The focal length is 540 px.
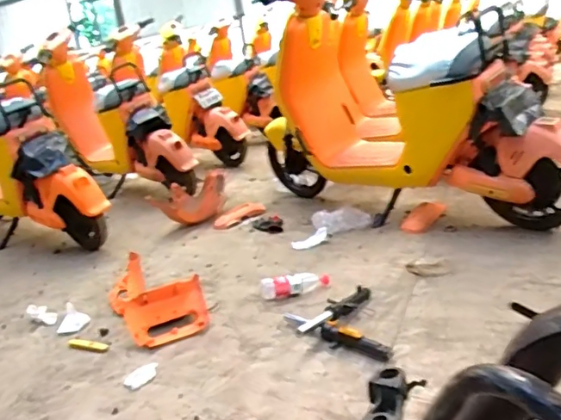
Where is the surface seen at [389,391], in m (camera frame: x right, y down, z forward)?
(0.131, 0.218, 0.651)

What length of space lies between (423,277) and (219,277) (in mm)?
716

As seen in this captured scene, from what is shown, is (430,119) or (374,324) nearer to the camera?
(374,324)

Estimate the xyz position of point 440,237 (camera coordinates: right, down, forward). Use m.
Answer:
(0.604, 0.102, 2.042)

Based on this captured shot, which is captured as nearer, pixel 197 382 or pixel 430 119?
pixel 197 382

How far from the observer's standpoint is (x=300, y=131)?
2437mm

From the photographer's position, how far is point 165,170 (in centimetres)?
282.5

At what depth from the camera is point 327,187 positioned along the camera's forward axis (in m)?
2.662

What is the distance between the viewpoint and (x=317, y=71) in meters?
2.337

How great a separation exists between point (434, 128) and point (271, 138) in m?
0.943

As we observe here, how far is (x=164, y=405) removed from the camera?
126.2 cm

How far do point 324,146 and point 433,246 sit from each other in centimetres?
84.1

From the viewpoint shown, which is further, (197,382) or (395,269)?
(395,269)

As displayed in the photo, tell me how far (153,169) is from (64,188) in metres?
0.768

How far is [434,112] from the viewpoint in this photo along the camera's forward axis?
191.8cm

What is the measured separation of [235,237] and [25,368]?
3.382ft

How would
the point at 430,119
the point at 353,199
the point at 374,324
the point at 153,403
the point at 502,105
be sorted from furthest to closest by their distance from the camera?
the point at 353,199, the point at 430,119, the point at 502,105, the point at 374,324, the point at 153,403

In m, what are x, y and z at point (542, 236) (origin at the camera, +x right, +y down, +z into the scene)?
(0.930, 0.093, 1.926)

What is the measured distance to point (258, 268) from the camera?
1.993 metres

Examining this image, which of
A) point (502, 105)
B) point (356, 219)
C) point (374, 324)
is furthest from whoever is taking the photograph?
point (356, 219)

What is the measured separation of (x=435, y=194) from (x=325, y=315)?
122.0cm

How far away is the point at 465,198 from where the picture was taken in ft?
8.122

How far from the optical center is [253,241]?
2.225 metres
